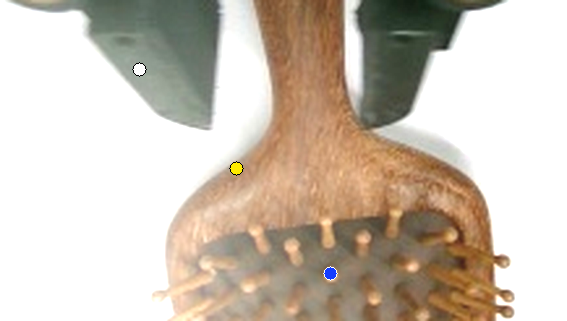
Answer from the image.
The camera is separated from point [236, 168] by 5.6 inches.
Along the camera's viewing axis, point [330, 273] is 5.5 inches out.
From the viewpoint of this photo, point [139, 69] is 3.3 inches away.
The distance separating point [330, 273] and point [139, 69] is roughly 3.0 inches.
